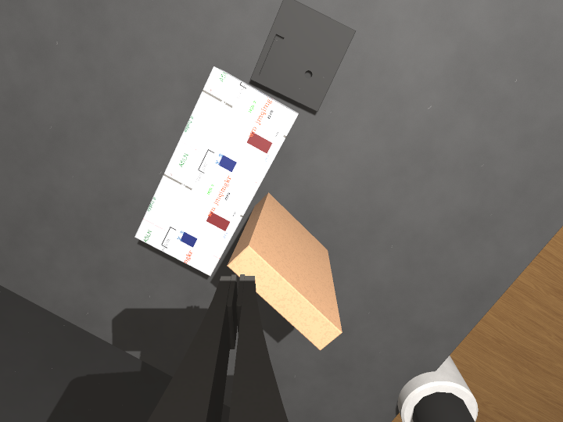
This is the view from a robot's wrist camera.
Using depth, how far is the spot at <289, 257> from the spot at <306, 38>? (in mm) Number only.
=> 208
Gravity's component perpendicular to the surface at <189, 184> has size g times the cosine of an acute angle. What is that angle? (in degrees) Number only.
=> 0
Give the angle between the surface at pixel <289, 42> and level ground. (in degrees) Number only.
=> 0
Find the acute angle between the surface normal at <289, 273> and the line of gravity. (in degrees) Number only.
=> 90
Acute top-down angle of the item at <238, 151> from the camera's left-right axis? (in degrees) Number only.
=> 61
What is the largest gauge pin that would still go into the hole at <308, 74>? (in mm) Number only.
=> 7
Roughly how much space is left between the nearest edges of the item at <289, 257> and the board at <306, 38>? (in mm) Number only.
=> 98
